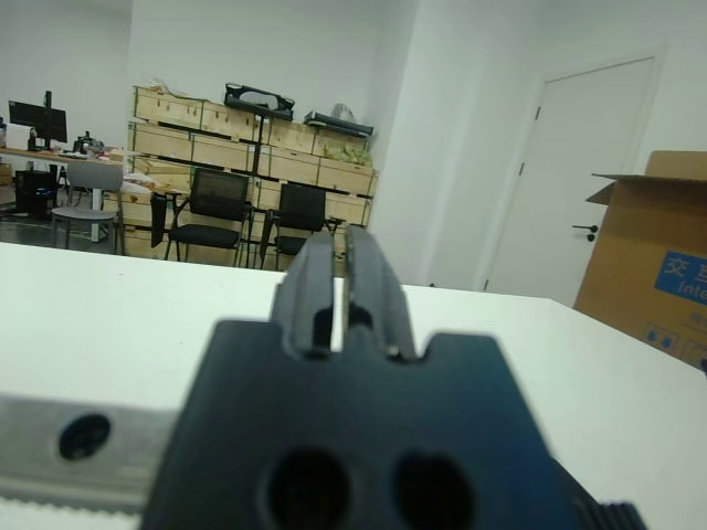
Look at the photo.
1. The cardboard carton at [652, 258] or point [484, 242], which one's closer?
The cardboard carton at [652, 258] is in front.
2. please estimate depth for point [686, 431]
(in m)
That's 0.38m.
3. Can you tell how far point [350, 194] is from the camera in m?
I'd say 3.07m.
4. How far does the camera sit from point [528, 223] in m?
2.99m, roughly.
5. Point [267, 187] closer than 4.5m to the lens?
yes
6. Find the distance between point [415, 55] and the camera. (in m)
I'd estimate 2.85m.
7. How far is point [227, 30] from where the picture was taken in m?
3.10m or so.
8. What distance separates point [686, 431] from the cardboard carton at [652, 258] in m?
Just about 2.17m.
